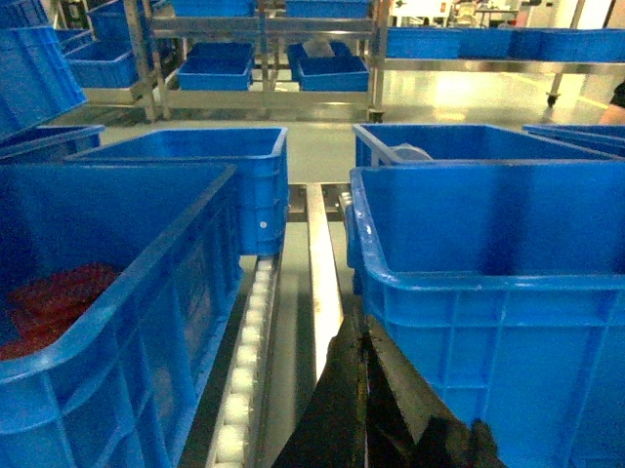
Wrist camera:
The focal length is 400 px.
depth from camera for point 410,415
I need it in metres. roughly 0.068 metres
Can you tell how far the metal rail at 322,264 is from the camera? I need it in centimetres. roughly 61.7 centimetres
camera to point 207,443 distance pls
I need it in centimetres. roughly 34.9 centimetres
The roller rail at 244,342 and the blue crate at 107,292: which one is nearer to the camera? the blue crate
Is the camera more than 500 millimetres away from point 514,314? no
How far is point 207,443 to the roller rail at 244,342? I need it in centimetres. roughly 11.4 centimetres
